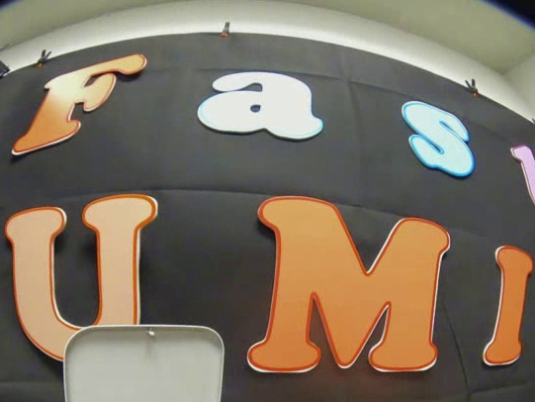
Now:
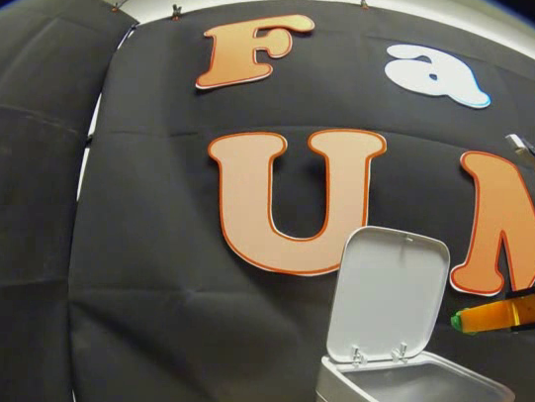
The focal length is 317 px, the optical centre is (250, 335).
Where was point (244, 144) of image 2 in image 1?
[32, 221]
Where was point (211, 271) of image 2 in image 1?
[12, 359]
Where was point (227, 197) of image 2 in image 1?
[19, 281]
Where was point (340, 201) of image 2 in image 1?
[111, 283]
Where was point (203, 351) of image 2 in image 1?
out of view
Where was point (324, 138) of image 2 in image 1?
[98, 208]
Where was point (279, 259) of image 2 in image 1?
[62, 347]
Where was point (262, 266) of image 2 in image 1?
[53, 355]
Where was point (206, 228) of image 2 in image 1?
[7, 314]
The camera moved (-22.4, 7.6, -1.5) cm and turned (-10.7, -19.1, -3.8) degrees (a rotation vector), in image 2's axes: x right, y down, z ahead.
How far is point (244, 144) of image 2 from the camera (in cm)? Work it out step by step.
Match in image 1: (32, 221)
Lens distortion: too large to triangulate
Estimated depth ~ 55.5 cm
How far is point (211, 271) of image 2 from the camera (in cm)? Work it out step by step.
Match in image 1: (12, 359)
Lens distortion: too large to triangulate
Estimated depth ~ 69.3 cm
